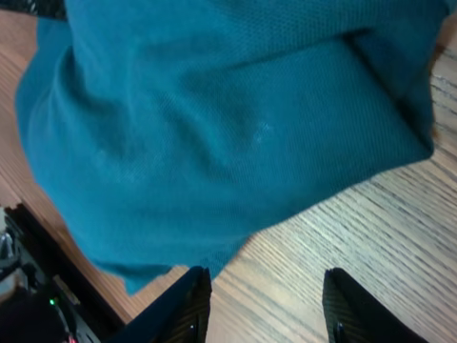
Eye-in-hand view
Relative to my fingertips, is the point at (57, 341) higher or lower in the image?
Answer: Lower
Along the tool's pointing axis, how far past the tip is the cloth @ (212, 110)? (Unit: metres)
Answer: Around 0.039 metres
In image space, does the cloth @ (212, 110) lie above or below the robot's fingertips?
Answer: Above
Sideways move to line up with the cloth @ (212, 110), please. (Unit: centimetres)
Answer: Left by 1.9 centimetres
